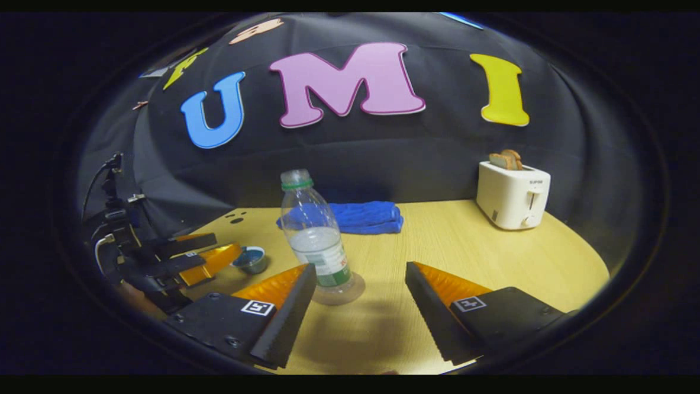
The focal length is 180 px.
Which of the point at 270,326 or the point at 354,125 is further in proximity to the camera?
the point at 354,125

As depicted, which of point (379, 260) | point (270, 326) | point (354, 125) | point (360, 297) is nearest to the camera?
point (270, 326)

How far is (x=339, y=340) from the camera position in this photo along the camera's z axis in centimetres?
14.4

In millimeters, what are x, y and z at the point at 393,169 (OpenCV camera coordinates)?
(116, -85, 473)

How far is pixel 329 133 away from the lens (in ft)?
1.406

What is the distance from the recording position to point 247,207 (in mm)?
638

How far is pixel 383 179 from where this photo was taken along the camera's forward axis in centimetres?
49.3

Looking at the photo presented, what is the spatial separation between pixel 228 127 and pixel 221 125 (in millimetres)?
36

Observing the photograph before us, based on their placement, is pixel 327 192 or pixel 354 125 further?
pixel 327 192

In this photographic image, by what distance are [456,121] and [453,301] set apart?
1.518 ft

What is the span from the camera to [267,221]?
54.3 centimetres

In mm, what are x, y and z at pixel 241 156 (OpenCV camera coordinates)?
(-363, -159, 500)

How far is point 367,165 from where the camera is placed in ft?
1.553

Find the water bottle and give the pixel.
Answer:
(315, 240)

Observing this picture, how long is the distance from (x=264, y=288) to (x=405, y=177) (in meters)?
0.460

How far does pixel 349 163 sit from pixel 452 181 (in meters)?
0.307

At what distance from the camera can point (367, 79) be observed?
1.052 feet

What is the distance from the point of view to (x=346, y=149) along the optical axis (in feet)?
1.481
